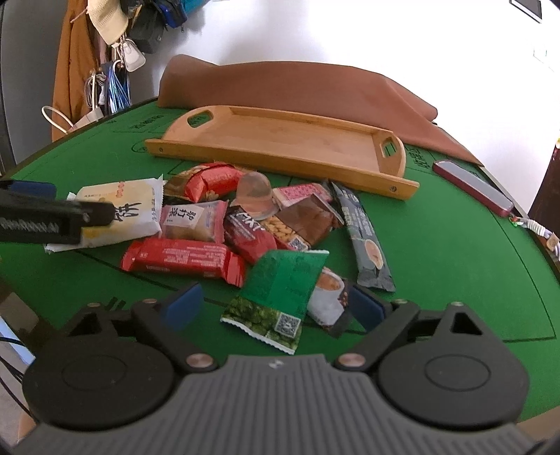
the white biscuit packet at (133, 207) depth (from camera):
0.20 m
distance from camera to the empty wooden tray at (280, 162):
0.31 m
sensor-to-red phone at (472, 189) distance:
0.34 m
distance from camera to the surface at (76, 122):
0.85 m
farther target (the brown cloth at (298, 87), the jelly cup at (255, 193)):
The brown cloth
the coffee sachet at (325, 298)/the green table at (455, 252) farther from lens:
The green table
